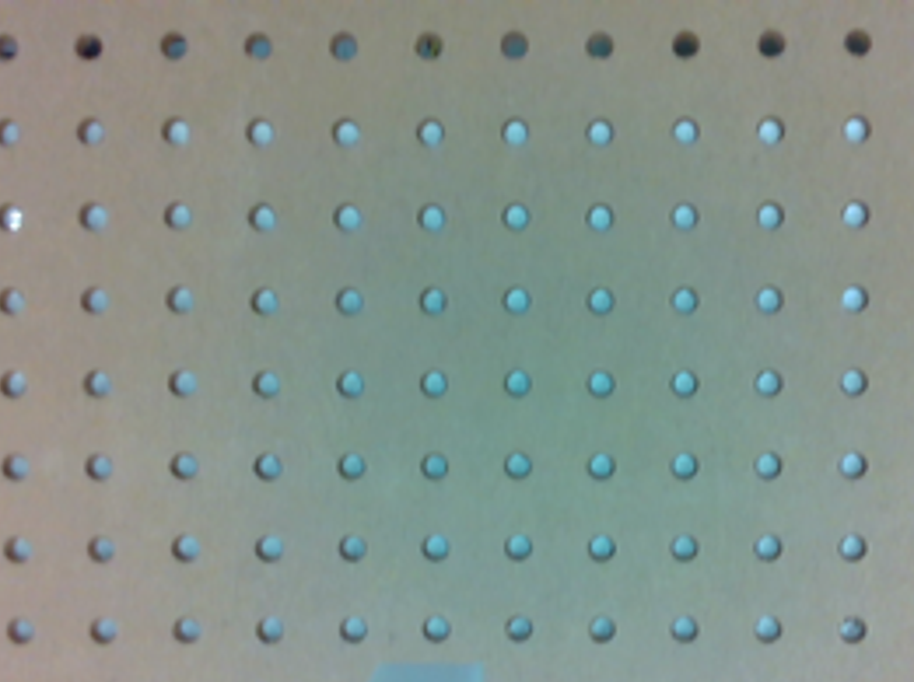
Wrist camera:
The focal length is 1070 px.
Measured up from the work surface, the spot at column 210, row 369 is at 0.00m.
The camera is 0.32m above the work surface.
